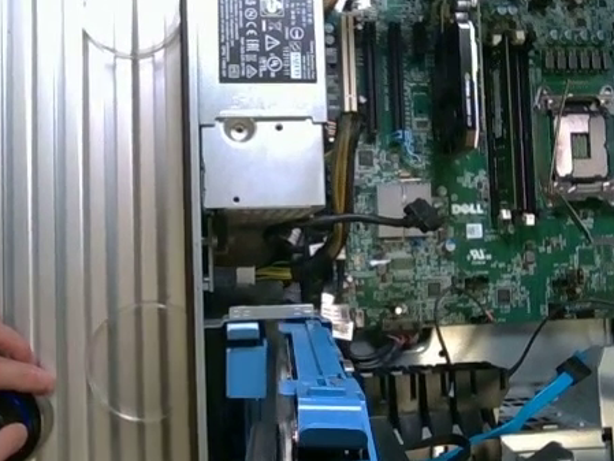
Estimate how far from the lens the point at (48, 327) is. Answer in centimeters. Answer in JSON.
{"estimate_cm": 41.7}
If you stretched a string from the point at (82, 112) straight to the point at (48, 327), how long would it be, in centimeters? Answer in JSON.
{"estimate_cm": 17.5}
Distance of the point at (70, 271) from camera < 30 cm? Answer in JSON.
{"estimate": false}
